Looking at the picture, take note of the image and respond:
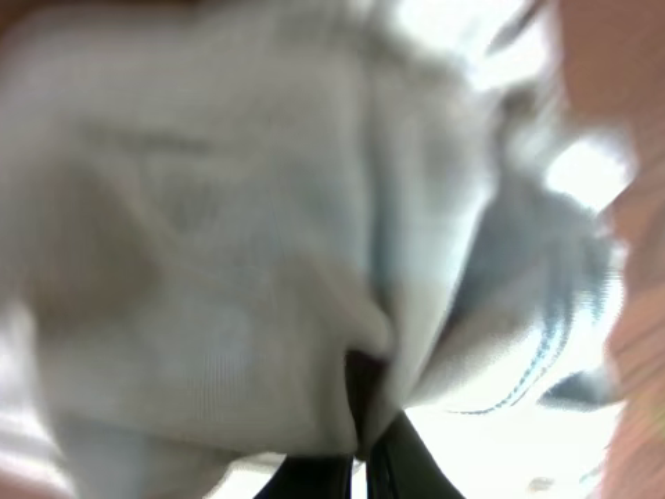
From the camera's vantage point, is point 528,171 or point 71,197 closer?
point 71,197

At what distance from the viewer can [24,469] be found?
17.0 cm

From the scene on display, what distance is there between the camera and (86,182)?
0.494ft

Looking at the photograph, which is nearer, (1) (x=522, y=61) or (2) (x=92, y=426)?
(2) (x=92, y=426)

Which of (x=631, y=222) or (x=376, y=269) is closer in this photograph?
(x=376, y=269)

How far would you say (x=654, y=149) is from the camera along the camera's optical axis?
21.2cm

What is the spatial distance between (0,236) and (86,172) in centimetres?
3.5

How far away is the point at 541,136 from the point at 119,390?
0.642ft

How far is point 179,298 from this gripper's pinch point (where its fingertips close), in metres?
0.09

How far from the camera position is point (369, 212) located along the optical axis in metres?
0.16

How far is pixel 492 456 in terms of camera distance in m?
0.23

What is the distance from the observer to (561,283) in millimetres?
206

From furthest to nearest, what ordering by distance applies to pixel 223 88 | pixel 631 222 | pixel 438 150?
pixel 631 222 → pixel 438 150 → pixel 223 88

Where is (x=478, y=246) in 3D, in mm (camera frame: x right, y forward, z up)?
(61, 183, 1)

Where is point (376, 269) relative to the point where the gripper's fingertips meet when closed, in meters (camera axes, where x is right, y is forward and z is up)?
(0.010, 0.062, 0.027)

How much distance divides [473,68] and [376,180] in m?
0.07

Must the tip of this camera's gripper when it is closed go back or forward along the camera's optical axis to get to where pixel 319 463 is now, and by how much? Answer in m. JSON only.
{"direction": "back", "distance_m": 0.033}

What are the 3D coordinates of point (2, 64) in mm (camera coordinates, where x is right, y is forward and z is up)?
(-102, 145, 57)

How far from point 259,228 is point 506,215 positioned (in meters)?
0.11

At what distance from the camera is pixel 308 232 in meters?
0.15

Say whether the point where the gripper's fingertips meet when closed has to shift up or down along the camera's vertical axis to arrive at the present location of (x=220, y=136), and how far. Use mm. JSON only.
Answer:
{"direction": "up", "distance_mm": 71}

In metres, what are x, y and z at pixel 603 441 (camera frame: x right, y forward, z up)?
(0.155, 0.247, -0.110)

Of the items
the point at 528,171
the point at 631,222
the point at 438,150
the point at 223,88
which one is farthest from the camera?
the point at 631,222

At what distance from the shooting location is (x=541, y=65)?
187mm

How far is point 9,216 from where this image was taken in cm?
15.2

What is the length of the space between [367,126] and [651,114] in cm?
15.2

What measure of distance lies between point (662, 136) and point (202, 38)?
216mm
